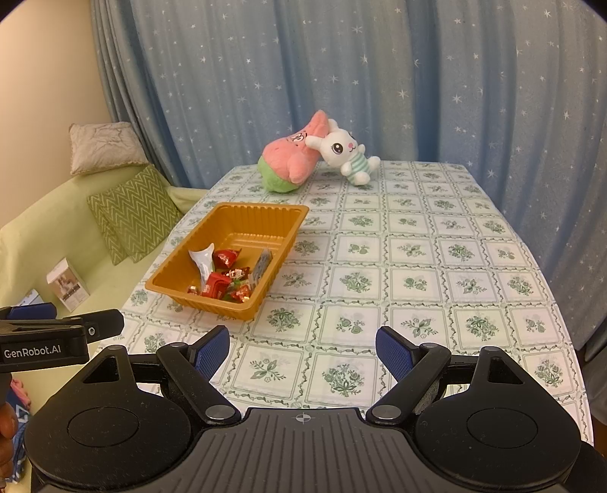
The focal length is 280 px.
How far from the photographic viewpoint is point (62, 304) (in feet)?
3.042

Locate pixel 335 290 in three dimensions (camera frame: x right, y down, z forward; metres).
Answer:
(0.052, 0.045, 0.452)

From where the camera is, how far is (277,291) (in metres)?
0.471

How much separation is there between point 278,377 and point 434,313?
24.2cm

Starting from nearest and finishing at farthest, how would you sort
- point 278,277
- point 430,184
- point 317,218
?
point 278,277
point 317,218
point 430,184

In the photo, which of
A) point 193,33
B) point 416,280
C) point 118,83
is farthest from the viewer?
point 118,83

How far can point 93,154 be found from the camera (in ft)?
3.421

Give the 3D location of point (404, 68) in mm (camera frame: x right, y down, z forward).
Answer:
(290, -552, 632)

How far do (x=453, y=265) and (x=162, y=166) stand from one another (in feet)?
4.936

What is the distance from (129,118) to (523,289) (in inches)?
71.87

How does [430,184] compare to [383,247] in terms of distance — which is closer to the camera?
[383,247]

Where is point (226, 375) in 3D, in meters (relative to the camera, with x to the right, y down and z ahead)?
(-0.104, 0.154, 0.357)

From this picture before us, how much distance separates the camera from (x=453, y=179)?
696 millimetres

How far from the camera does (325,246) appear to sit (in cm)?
54.2

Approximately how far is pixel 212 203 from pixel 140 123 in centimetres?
99.5

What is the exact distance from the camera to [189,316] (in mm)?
446

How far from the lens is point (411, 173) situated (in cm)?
75.5

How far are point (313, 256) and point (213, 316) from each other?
21.1cm

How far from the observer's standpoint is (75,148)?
102.6 centimetres

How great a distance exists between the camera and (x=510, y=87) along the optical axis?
0.574 metres

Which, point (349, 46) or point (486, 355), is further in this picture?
point (349, 46)

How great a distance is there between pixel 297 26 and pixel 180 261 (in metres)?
0.866

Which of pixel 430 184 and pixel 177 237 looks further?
pixel 430 184
